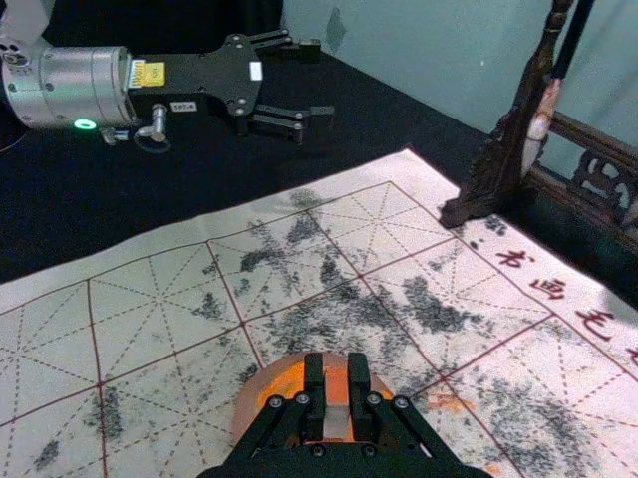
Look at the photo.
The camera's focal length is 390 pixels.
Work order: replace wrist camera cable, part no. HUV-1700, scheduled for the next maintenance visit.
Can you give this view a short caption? A robot gripper reaches over a stained calligraphy practice sheet while a second robot arm extends from the left.
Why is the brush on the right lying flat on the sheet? It isn't lying flat; the brush is upright beside a dark carved stand, with its tip pointing down.
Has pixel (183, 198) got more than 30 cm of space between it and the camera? yes
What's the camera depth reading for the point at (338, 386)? around 15.4 cm
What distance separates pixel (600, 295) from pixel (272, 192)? around 29.1 cm
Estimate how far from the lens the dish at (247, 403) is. around 22.4 cm
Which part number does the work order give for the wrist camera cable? The work order gives the part number HUV-1700.
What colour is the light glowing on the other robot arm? Bright green
